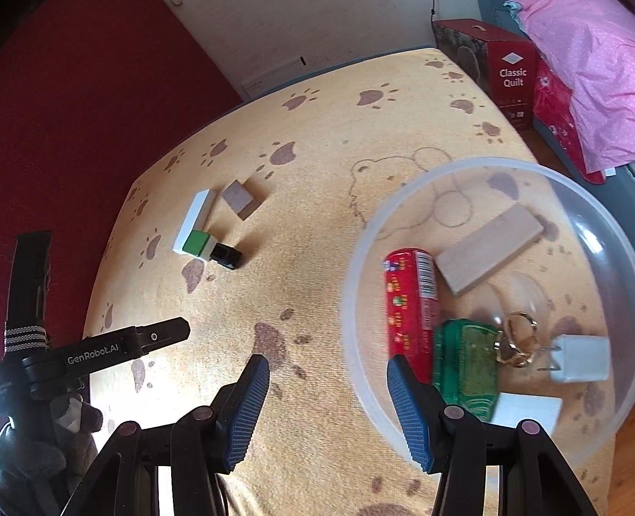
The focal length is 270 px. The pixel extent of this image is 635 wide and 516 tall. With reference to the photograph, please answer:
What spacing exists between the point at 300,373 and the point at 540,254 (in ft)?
0.681

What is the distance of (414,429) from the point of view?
0.071 m

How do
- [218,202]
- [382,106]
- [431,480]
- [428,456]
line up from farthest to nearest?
[218,202] > [382,106] > [431,480] > [428,456]

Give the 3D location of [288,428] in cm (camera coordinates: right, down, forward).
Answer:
(-2.3, 12.7, 17.6)

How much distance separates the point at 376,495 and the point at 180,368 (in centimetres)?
22.5

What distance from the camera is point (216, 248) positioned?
26.4 cm

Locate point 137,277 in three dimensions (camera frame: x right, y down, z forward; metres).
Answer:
(-0.287, 0.022, 0.366)

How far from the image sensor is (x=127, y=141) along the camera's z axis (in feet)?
2.097

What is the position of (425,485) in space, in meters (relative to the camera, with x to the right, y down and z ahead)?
(0.069, 0.144, 0.120)

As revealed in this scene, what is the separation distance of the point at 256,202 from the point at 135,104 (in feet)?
2.750

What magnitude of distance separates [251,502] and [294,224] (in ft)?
0.850

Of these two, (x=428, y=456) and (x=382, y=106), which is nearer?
(x=428, y=456)

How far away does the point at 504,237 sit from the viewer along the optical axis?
160 millimetres

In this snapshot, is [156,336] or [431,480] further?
[156,336]

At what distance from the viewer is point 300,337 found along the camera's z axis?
20.7 cm

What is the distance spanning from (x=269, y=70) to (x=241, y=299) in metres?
1.613

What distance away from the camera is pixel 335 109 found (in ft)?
1.102

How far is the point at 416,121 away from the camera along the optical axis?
0.267 meters

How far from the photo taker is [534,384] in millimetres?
120

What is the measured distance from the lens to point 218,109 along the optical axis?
47.88 inches

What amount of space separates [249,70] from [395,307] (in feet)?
5.609

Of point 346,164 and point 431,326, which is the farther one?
point 346,164

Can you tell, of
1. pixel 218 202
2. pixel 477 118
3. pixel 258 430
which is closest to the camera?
pixel 258 430
